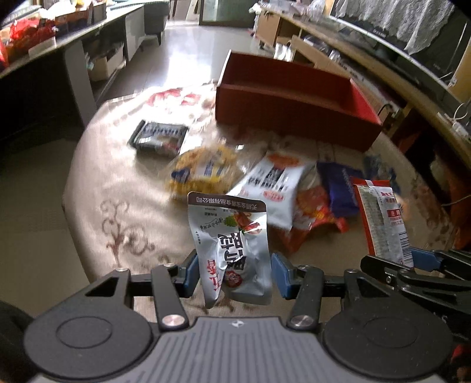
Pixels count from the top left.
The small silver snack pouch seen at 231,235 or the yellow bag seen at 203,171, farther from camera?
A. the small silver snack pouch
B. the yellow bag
B
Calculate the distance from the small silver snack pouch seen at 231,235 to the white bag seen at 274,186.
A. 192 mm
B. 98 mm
B
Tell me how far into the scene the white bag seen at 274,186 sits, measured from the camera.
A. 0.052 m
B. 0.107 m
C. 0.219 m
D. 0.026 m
C
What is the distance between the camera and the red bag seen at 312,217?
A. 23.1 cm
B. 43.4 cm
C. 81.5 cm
A
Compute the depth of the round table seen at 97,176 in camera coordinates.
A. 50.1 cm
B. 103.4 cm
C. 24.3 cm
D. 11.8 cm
C
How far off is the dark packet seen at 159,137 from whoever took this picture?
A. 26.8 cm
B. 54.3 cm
A
